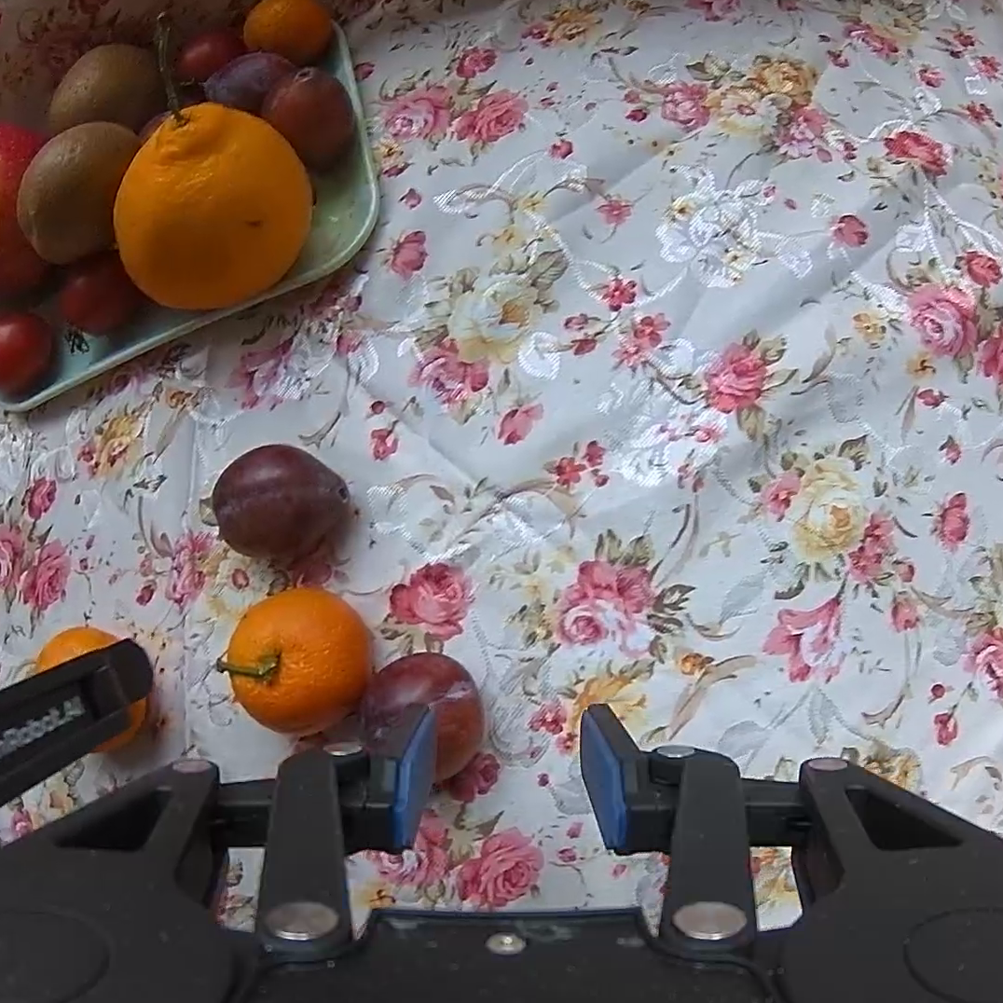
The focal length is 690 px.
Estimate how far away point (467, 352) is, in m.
0.206
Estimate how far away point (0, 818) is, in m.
0.215
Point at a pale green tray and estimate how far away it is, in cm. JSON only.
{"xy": [349, 202], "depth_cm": 21.5}
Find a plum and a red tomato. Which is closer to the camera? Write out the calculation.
Plum: at (276, 505), depth ≈ 18.5 cm
Red tomato: at (17, 345), depth ≈ 20.8 cm
Depths: 18.5 < 20.8
Closer to the camera: plum
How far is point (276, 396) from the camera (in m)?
0.216
